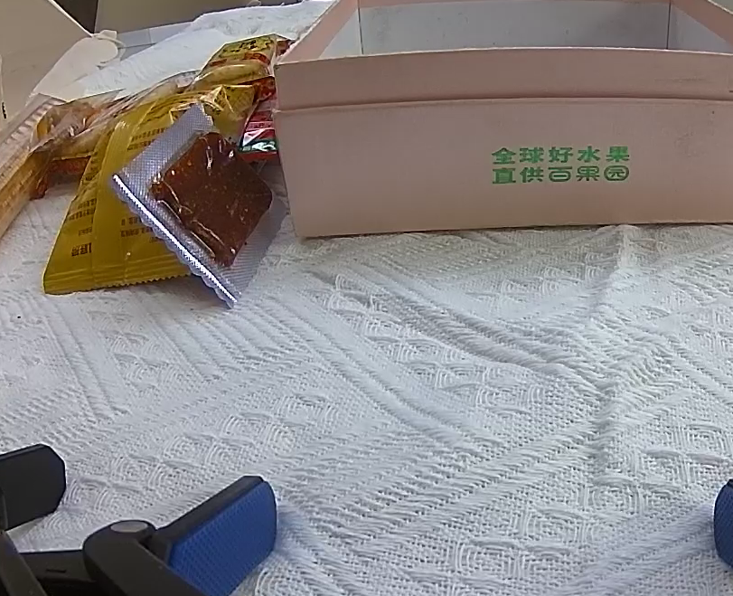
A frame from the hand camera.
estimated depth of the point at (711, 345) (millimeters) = 170
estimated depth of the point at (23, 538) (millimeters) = 133
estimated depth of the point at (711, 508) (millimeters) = 128
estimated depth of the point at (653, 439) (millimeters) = 147
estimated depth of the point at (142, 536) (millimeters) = 92
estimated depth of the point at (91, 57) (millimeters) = 604
